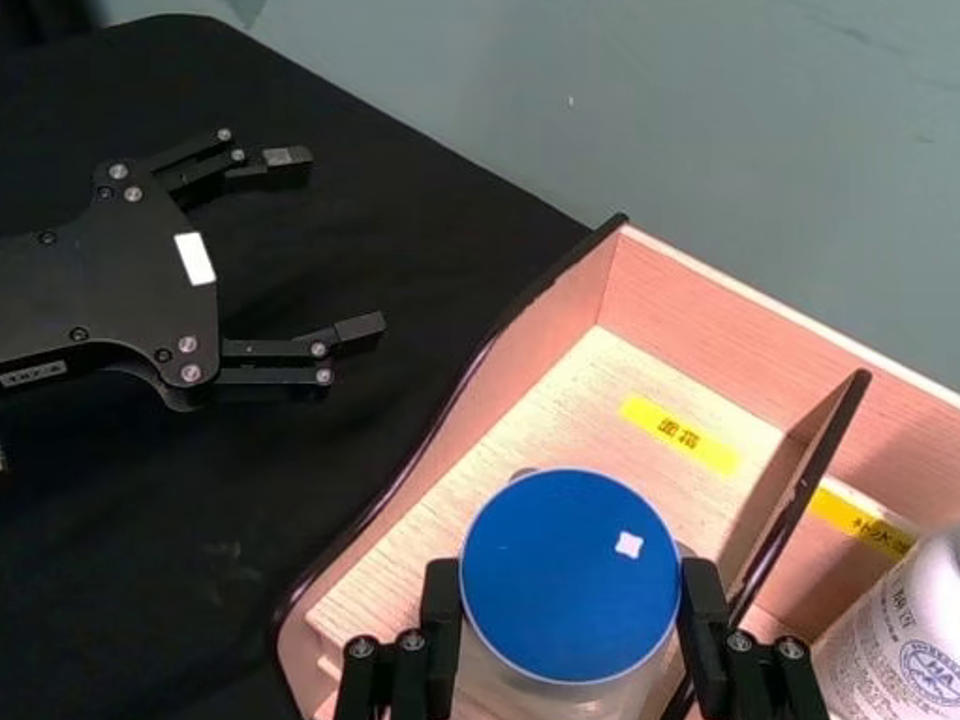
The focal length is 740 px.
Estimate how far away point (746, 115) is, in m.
0.413
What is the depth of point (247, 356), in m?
0.248
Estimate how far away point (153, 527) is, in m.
0.326
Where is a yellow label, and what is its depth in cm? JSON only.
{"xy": [673, 429], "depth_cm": 29.5}
